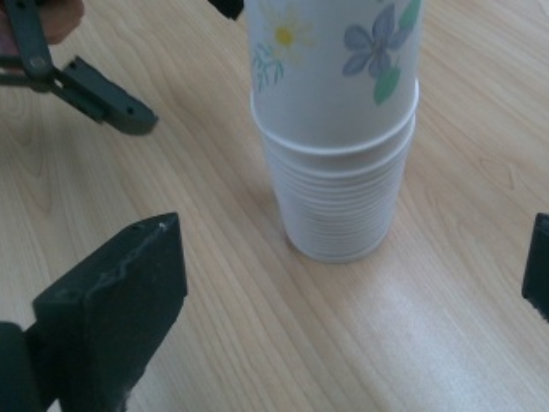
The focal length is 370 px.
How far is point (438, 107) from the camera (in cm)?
30.1
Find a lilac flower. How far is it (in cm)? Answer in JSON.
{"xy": [369, 47], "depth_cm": 11.3}
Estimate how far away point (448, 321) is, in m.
0.217
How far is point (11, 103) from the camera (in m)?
0.335
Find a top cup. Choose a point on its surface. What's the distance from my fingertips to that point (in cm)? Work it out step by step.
Where the fingertips would meet: at (349, 227), depth ≈ 11.2 cm
Top cup: at (335, 47), depth ≈ 11.1 cm
Forward = object depth − fingertip depth = 11.1 − 11.2 = -0.1 cm
Right of the fingertips ≈ -0.4 cm
Down from the fingertips ≈ -5.4 cm
Straight-line distance = √(forward² + right² + down²) = √((-0.1)² + (-0.4)² + (-5.4)²) = 5.4 cm
